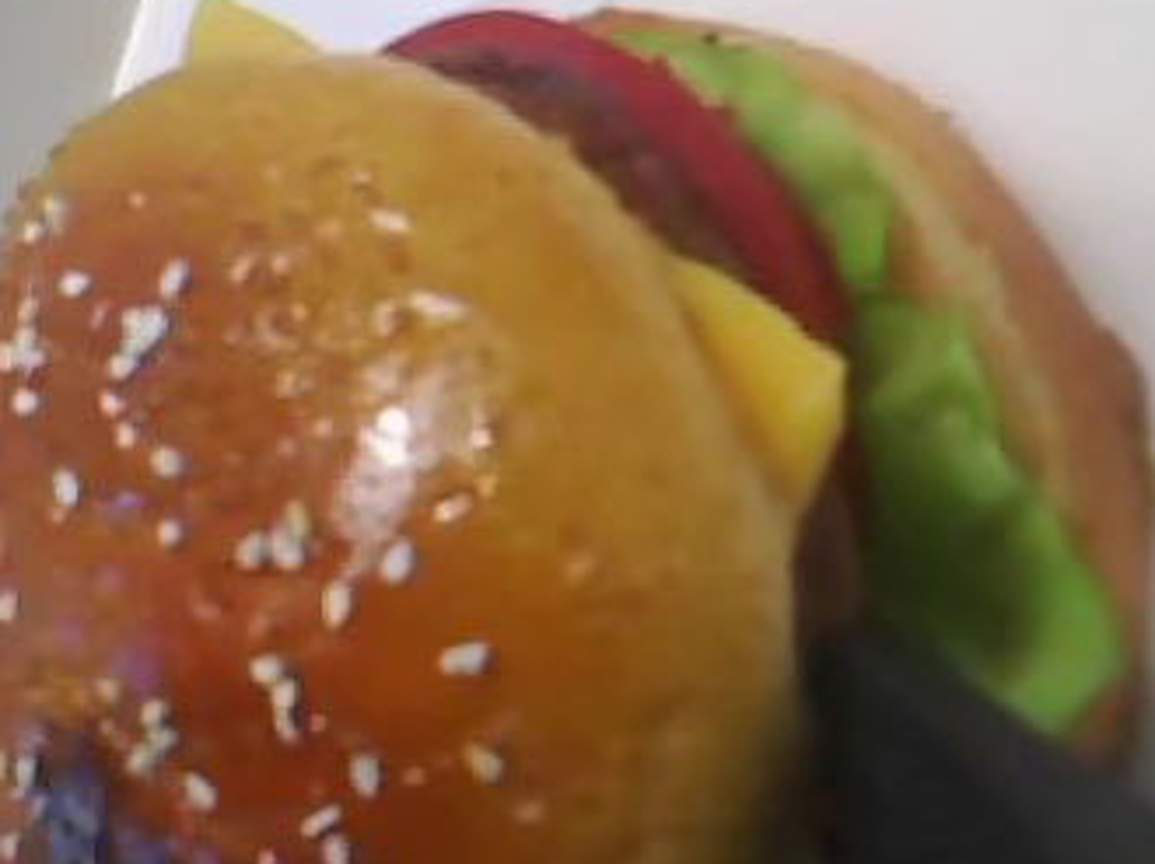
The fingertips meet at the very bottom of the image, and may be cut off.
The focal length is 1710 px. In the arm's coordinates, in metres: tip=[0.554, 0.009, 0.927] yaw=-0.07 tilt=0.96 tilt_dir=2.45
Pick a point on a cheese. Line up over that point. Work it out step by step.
Cheese: pixel (771, 369)
Going straight down, the gripper lands at: (351, 824)
Gap right in the picture ≈ 0.030 m
Gap up in the picture ≈ 0.030 m
Picture right, in the arm's axes = (cos(yaw), sin(yaw)) = (cos(-0.07), sin(-0.07)) = (0.998, -0.070)
Picture up, in the arm's axes = (-sin(yaw), cos(yaw)) = (0.070, 0.998)
Move = gap right × picture right + gap up × picture up = 0.030 × (0.998, -0.070) + 0.030 × (0.070, 0.998) = (0.032, 0.028) m
Goal = tip + move = (0.554, 0.009) + (0.032, 0.028) = (0.586, 0.037) m
Length of the move = √(0.032² + 0.028²) = 0.043 m
Lined up already (within 0.02 m)? 0.043 ≥ 0.02, so no
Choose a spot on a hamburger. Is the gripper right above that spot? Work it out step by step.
Hamburger: pixel (264, 578)
Going straight down, the gripper lands at: (351, 824)
Gap right in the picture ≈ 0.016 m, ignoring height (the point only appears left of the landing spot because of the viewpoint)
Gap up in the picture ≈ 0.017 m
Picture right, in the arm's axes = (cos(yaw), sin(yaw)) = (cos(-0.07), sin(-0.07)) = (0.998, -0.070)
Picture up, in the arm's axes = (-sin(yaw), cos(yaw)) = (0.070, 0.998)
Move = gap right × picture right + gap up × picture up = 0.016 × (0.998, -0.070) + 0.017 × (0.070, 0.998) = (0.017, 0.016) m
Goal = tip + move = (0.554, 0.009) + (0.017, 0.016) = (0.571, 0.025) m
Length of the move = √(0.017² + 0.016²) = 0.023 m
Lined up (within 0.02 m)? 0.023 ≥ 0.02, so no
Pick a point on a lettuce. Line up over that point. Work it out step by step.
Lettuce: pixel (964, 543)
Going straight down, the gripper lands at: (351, 824)
Gap right in the picture ≈ 0.025 m
Gap up in the picture ≈ 0.021 m
Picture right, in the arm's axes = (cos(yaw), sin(yaw)) = (cos(-0.07), sin(-0.07)) = (0.998, -0.070)
Picture up, in the arm's axes = (-sin(yaw), cos(yaw)) = (0.070, 0.998)
Move = gap right × picture right + gap up × picture up = 0.025 × (0.998, -0.070) + 0.021 × (0.070, 0.998) = (0.026, 0.019) m
Goal = tip + move = (0.554, 0.009) + (0.026, 0.019) = (0.580, 0.028) m
Length of the move = √(0.026² + 0.019²) = 0.032 m
Lined up already (within 0.02 m)? 0.032 ≥ 0.02, so no
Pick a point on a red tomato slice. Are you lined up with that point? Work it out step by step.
Red tomato slice: pixel (659, 106)
Going straight down, the gripper lands at: (351, 824)
Gap right in the picture ≈ 0.010 m
Gap up in the picture ≈ 0.056 m
Picture right, in the arm's axes = (cos(yaw), sin(yaw)) = (cos(-0.07), sin(-0.07)) = (0.998, -0.070)
Picture up, in the arm's axes = (-sin(yaw), cos(yaw)) = (0.070, 0.998)
Move = gap right × picture right + gap up × picture up = 0.010 × (0.998, -0.070) + 0.056 × (0.070, 0.998) = (0.014, 0.055) m
Goal = tip + move = (0.554, 0.009) + (0.014, 0.055) = (0.568, 0.064) m
Length of the move = √(0.014² + 0.055²) = 0.057 m
Lined up (within 0.02 m)? 0.057 ≥ 0.02, so no
